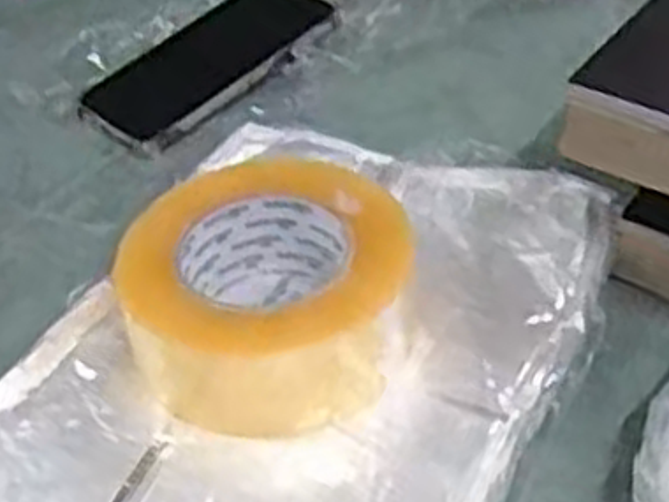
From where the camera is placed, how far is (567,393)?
0.52 m

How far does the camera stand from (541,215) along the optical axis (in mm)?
588

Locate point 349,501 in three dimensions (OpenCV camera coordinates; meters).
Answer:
(0.006, 0.100, 0.479)

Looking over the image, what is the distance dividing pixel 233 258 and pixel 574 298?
0.16 m

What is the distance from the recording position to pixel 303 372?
0.52 m

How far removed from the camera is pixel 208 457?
50.5 centimetres

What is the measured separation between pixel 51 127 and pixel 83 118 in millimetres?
21

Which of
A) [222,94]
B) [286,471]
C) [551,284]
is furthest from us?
[222,94]

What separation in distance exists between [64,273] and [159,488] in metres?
0.18

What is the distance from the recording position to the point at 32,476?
50.1 centimetres

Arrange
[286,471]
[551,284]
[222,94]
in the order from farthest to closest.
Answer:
[222,94] > [551,284] > [286,471]

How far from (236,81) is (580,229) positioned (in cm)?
25.4

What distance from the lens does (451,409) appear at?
0.51 metres

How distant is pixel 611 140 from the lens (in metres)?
0.53

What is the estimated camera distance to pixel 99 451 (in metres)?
0.51

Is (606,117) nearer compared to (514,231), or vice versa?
(606,117)

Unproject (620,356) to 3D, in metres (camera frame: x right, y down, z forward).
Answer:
(0.130, 0.048, 0.547)

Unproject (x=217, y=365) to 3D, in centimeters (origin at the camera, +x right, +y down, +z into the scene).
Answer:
(-5.2, 5.1, 52.3)

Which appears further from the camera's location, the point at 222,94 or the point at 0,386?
the point at 222,94

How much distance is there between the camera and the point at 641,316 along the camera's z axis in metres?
0.57

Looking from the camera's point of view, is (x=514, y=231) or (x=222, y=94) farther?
(x=222, y=94)

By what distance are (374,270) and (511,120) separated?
248 mm

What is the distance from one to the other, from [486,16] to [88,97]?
26.1 cm
